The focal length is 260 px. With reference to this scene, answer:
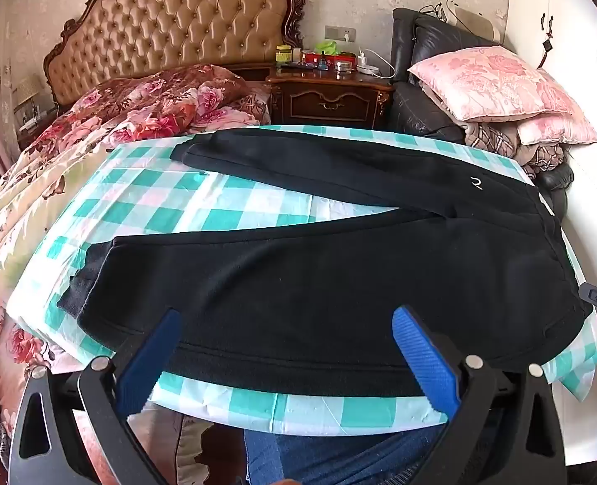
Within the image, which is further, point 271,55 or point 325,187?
point 271,55

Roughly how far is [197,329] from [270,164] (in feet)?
1.015

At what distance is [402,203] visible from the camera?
1.248 feet

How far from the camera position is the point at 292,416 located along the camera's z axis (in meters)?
0.226

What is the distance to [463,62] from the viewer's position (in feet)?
2.080

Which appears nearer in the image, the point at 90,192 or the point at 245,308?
the point at 245,308

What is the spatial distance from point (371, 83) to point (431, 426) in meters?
1.238

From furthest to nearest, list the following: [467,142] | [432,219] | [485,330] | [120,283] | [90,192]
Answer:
[467,142] > [90,192] > [432,219] > [120,283] > [485,330]

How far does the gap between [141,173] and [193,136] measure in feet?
0.663

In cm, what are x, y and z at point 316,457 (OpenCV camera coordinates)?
(2.4, 25.1, 22.2)

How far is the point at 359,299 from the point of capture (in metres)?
0.302

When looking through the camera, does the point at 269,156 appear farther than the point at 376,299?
Yes

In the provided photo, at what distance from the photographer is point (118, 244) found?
341 millimetres

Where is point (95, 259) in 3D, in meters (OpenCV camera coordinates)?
(-0.333, 0.029, 0.327)

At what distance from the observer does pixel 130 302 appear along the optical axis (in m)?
0.289

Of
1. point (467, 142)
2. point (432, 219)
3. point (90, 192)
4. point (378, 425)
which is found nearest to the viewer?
point (378, 425)

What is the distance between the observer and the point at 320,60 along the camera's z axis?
1.077 meters

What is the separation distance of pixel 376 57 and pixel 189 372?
5.007 feet

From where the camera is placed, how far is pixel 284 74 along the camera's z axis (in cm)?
103.1

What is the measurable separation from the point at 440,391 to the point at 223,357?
0.795 feet

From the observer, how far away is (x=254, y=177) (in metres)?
0.451

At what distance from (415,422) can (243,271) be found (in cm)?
28.6

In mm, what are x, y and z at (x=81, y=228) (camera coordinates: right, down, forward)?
(-425, -26, 372)
